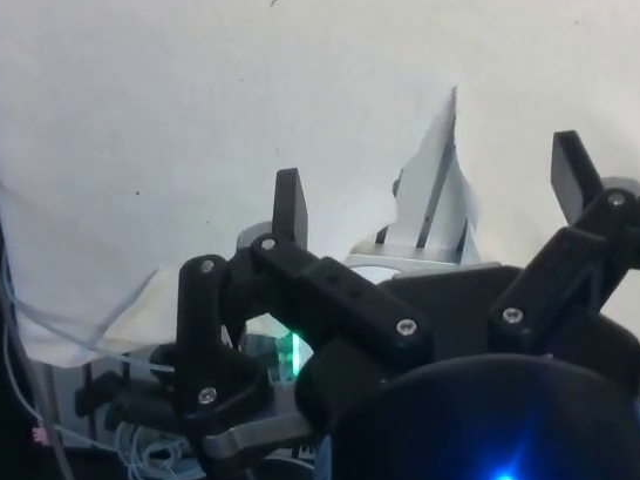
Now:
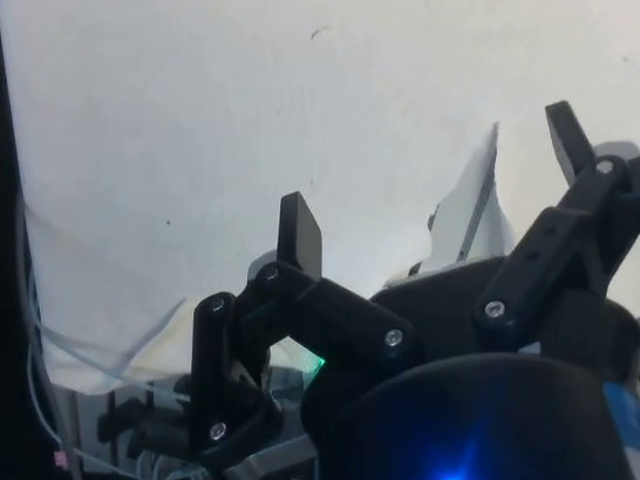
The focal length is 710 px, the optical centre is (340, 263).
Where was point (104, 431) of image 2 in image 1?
[82, 405]
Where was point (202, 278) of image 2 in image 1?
[173, 249]
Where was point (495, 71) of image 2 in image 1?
[451, 36]
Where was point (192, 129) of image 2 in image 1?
[158, 99]
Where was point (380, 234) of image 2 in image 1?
[346, 201]
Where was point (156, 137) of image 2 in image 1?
[122, 108]
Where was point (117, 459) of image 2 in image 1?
[96, 433]
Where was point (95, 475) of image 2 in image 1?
[75, 450]
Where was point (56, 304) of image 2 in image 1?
[29, 278]
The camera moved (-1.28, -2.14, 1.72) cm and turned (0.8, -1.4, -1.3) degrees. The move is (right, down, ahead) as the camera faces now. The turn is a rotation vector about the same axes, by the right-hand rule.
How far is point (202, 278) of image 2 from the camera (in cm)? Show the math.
In image 1: (173, 249)
Lens distortion: small
Without the rotation = (173, 249) rotated by (-0.8, 1.4, 1.3) degrees = (191, 255)
Parallax in y = 255 - 278 = -23 px
Pixels from centre = 255 - 263 = -8 px
Depth = (focal length * move down - pixels from centre * move ahead) / parallax = (710 * (-2.14) - (-8) * 1.72) / (-23) = (-1519.4 - (-13.76)) / (-23) = -1505.64 / (-23) = 65.5 cm
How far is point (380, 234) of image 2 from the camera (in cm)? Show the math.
In image 1: (346, 201)
Lens distortion: small
Without the rotation = (346, 201) rotated by (-0.8, 1.4, 1.3) degrees = (365, 211)
Parallax in y = 211 - 234 = -23 px
Pixels from centre = 211 - 263 = -52 px
Depth = (focal length * move down - pixels from centre * move ahead) / parallax = (710 * (-2.14) - (-52) * 1.72) / (-23) = (-1519.4 - (-89.44)) / (-23) = -1429.96 / (-23) = 62.2 cm
